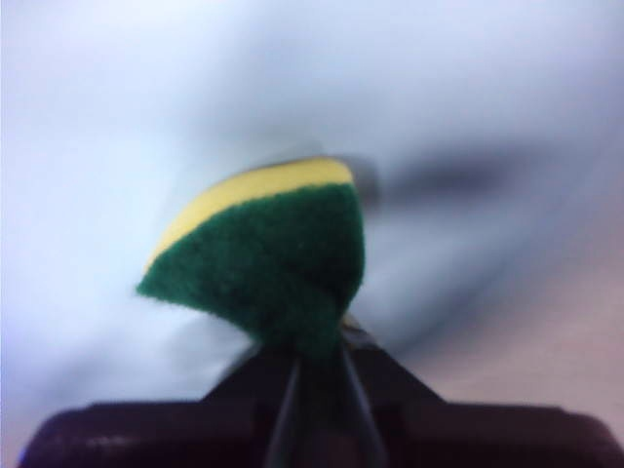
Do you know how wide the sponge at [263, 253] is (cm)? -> It's about 5.7 centimeters across.
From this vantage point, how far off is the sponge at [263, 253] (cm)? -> Approximately 12.6 centimeters.
